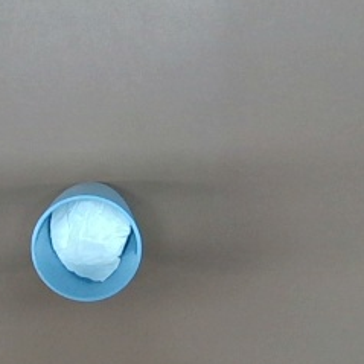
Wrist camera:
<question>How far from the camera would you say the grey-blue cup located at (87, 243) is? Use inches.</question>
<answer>Approximately 18.2 inches.</answer>
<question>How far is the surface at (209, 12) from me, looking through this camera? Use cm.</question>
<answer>Depth: 49.6 centimeters.</answer>
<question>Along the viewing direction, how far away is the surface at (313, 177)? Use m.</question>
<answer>It's roughly 0.537 meters from the lens.</answer>
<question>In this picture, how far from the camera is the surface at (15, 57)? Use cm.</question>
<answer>48.3 centimeters or so.</answer>
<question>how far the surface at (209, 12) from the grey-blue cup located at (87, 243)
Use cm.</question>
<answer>~21.5 centimeters</answer>
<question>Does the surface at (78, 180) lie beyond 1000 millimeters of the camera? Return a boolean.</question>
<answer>false</answer>
